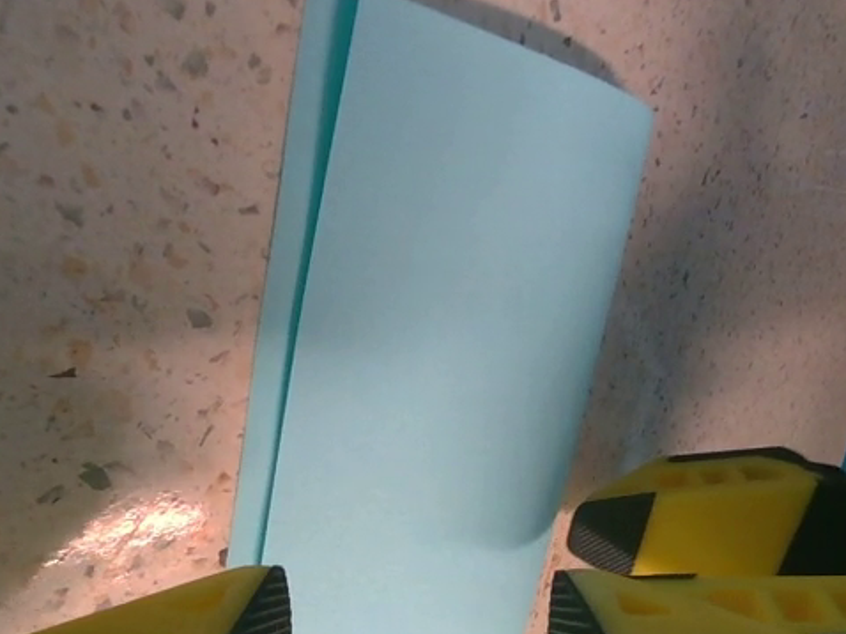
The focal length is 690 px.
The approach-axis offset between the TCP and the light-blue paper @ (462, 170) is 0.068 m.
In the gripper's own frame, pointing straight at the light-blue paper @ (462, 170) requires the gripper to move up.
